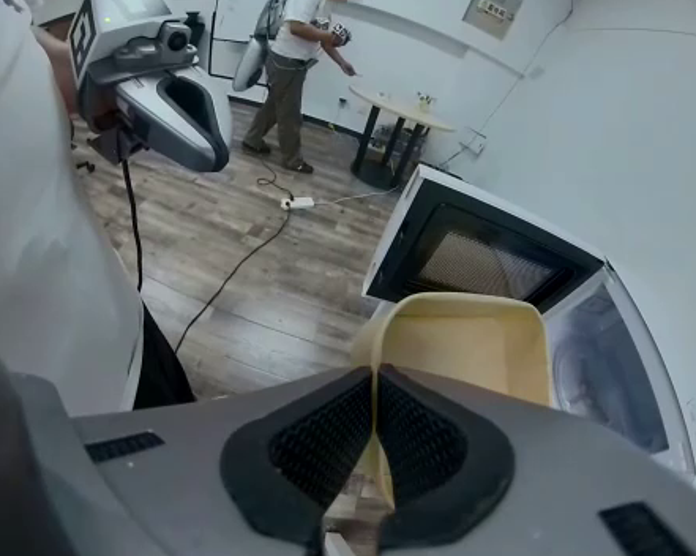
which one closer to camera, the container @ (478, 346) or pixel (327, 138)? container @ (478, 346)
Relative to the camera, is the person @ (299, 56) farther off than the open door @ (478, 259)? Yes.
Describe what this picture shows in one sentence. A gripper with black textured fingertips holds the edge of a pale yellow container near an open microwave, with people in a room with a wood-look floor.
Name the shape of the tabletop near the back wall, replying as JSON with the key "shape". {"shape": "round"}
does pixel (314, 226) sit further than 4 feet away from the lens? Yes.
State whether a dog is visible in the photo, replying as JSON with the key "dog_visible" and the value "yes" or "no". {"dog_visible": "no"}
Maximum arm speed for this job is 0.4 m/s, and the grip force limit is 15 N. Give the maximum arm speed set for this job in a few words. 0.4 m/s
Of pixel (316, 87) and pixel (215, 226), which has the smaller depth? pixel (215, 226)
